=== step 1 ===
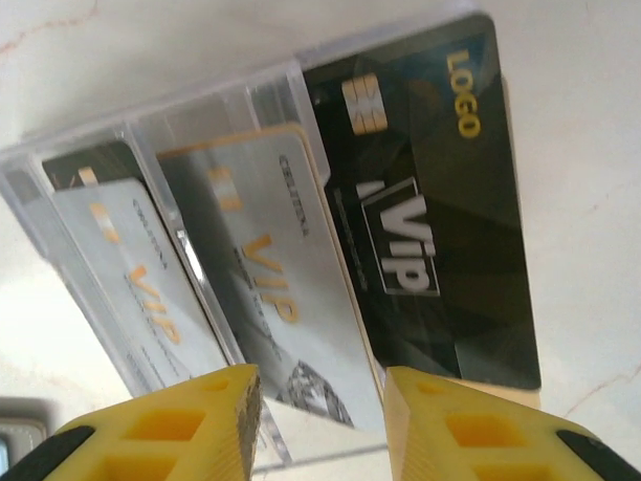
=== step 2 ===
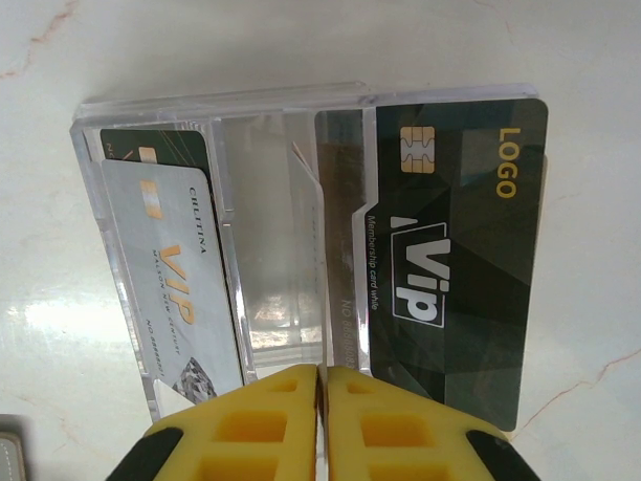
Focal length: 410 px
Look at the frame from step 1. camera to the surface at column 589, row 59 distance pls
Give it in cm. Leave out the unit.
14.2
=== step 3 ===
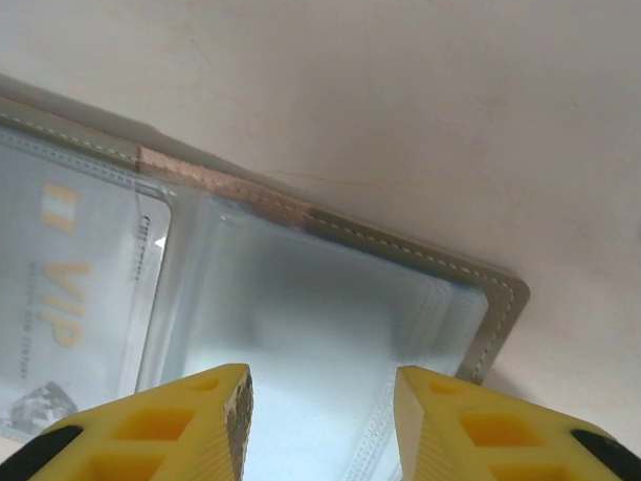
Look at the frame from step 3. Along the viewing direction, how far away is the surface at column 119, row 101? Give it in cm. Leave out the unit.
10.0
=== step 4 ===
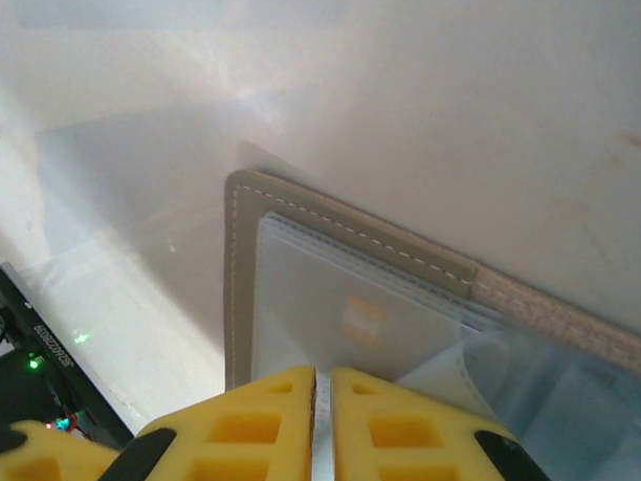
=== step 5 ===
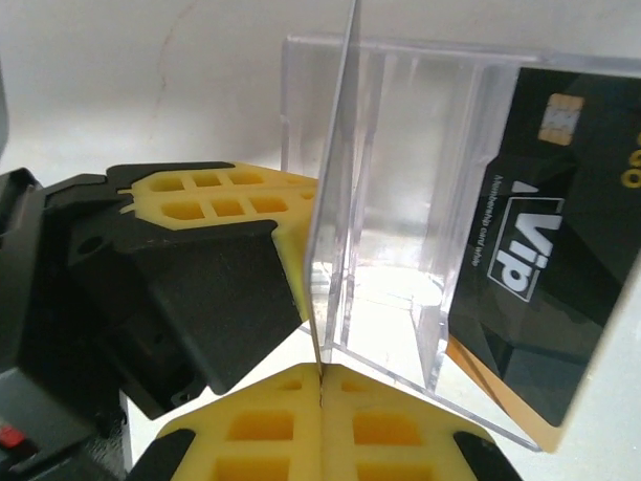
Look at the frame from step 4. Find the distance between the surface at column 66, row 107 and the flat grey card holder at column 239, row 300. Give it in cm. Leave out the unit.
9.9
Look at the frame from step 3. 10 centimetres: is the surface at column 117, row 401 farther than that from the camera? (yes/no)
No
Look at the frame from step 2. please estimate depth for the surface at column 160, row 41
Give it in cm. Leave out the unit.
12.7
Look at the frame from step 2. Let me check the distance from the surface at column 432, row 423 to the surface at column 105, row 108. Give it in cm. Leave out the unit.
13.1
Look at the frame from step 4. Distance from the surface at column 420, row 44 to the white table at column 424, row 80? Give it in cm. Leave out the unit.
0.5
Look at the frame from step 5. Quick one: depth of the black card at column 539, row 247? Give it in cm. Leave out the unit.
10.7
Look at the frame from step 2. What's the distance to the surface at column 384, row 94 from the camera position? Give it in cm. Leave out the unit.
14.1
